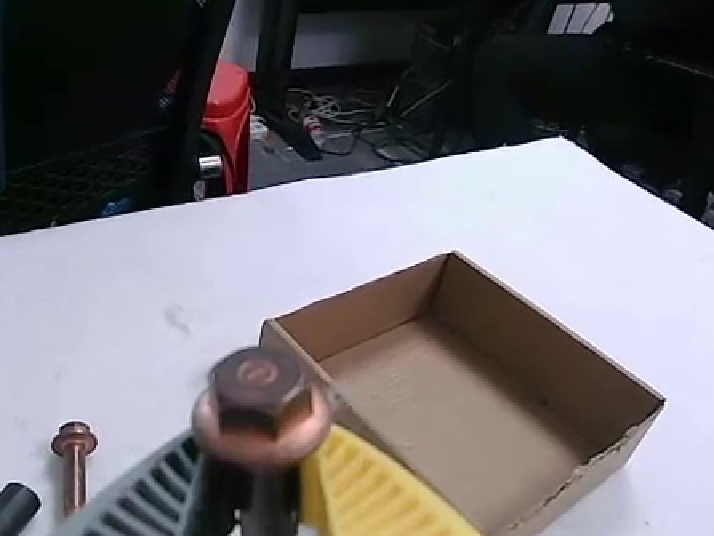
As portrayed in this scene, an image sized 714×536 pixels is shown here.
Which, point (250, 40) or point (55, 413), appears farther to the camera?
point (250, 40)

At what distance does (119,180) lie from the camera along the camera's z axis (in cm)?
77.8

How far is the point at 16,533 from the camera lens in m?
0.295

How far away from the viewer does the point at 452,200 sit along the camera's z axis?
619 millimetres

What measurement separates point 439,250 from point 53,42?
0.351 m

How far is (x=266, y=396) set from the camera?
11.0 centimetres

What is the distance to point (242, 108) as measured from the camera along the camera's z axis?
61.19 inches

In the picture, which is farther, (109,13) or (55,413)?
(109,13)

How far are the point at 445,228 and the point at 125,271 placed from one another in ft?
0.832

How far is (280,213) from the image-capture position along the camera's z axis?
1.804 feet

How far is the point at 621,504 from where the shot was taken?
0.384 meters

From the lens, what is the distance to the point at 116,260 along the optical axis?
1.525 feet

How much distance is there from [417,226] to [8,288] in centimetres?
30.1

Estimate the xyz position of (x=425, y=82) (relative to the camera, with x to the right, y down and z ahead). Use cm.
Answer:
(22.6, -62.3, 246.7)

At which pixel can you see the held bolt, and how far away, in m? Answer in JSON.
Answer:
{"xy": [261, 404], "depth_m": 0.108}

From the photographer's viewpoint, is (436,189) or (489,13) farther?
(489,13)

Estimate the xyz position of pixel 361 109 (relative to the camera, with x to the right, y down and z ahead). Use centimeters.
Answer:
(1.3, -56.6, 260.1)

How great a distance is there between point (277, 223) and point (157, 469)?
17.33 inches
